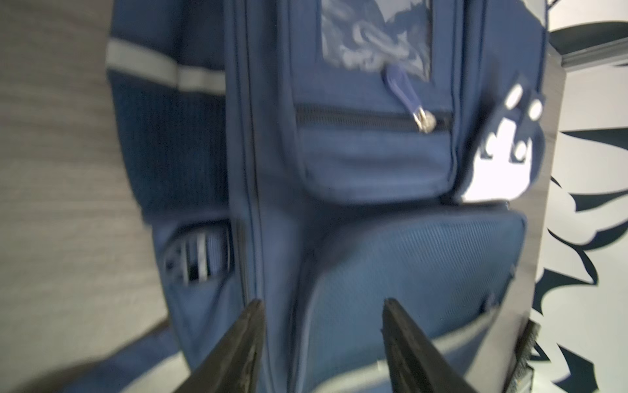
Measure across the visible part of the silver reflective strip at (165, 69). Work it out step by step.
Real size ≈ 1.3 cm
Edge pixels: (161, 84), (169, 57)
Size in the image = √((169 − 161)² + (84 − 57)²) = 28 px
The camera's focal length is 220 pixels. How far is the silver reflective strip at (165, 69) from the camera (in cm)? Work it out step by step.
Depth = focal length × real size ÷ size in the image = 220 × 1.3 ÷ 28 = 10.2 cm
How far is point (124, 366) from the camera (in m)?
0.143
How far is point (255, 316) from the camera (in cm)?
8.8
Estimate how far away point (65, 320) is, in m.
0.127
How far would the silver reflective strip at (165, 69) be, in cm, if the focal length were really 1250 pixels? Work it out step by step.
Depth = focal length × real size ÷ size in the image = 1250 × 1.3 ÷ 28 = 58.0 cm
